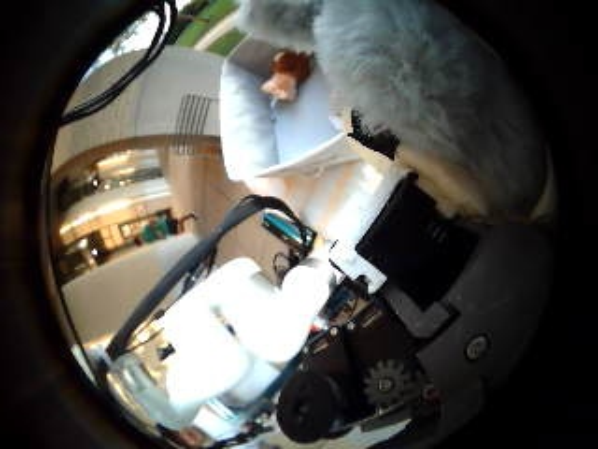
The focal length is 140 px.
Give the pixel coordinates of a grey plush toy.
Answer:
(440,101)

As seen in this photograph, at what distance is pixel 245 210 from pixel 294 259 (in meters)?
0.372

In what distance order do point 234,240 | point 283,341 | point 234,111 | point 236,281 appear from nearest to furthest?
1. point 283,341
2. point 236,281
3. point 234,111
4. point 234,240

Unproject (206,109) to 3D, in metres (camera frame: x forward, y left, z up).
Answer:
(0.894, 0.788, 0.966)

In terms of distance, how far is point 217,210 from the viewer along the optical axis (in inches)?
87.76

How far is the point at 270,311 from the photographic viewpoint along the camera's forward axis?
185 millimetres

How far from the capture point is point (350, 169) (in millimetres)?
277

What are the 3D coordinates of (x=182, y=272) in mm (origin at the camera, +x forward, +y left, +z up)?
(172, 175, -79)

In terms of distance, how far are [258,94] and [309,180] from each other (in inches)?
10.83

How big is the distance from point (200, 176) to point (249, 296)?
3.000m

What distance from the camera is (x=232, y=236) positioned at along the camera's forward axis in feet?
7.061

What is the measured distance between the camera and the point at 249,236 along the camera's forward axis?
1873 millimetres

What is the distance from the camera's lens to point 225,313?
17.6cm

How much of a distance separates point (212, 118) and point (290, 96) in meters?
1.227

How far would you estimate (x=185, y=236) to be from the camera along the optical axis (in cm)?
335.7

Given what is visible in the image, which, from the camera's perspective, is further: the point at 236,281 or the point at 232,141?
the point at 232,141

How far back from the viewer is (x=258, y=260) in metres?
1.898

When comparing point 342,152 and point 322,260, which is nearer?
point 342,152
